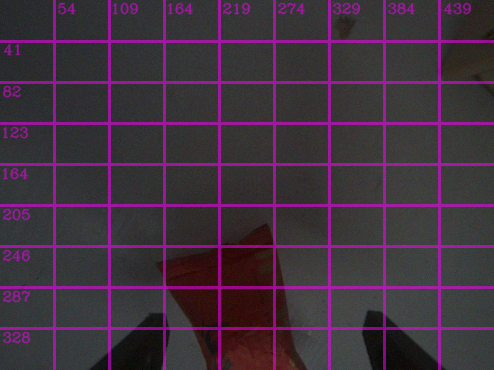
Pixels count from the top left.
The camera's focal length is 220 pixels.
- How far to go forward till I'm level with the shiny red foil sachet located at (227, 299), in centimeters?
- 1.2 cm
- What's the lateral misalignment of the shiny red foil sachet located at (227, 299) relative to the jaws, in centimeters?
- Left by 1.3 cm
